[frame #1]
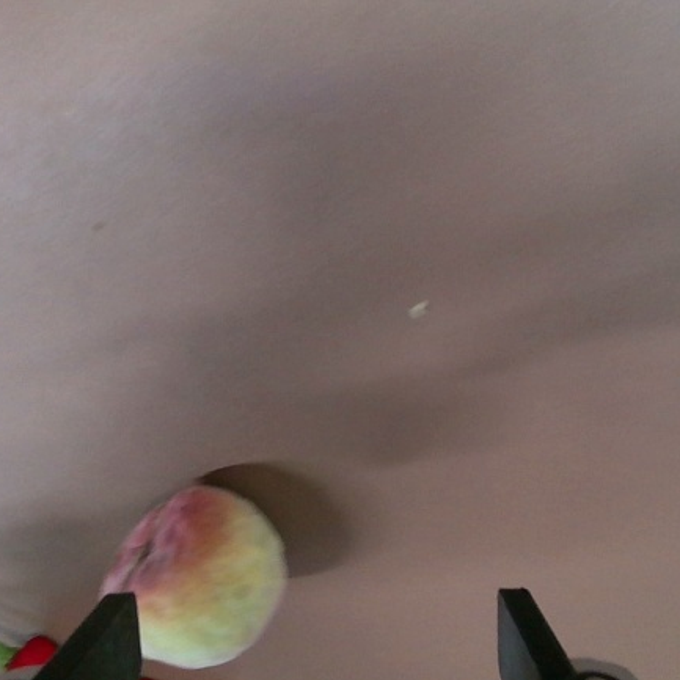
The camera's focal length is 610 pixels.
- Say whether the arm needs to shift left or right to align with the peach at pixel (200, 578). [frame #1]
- left
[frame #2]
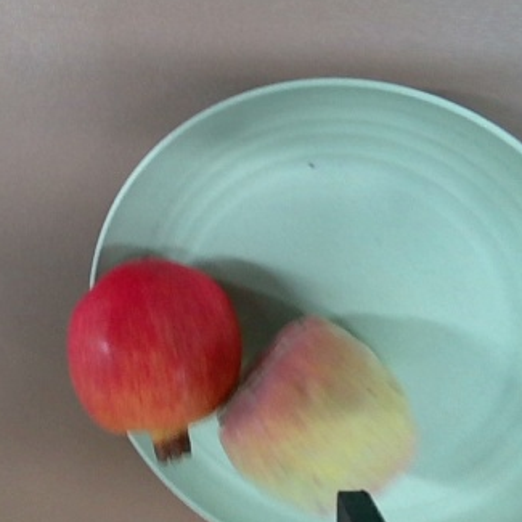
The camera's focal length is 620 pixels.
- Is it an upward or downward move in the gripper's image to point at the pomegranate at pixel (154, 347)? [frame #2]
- up
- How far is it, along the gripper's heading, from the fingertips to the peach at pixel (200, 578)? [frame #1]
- 80 millimeters
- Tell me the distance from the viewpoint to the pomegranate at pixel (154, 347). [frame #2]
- 241 millimeters
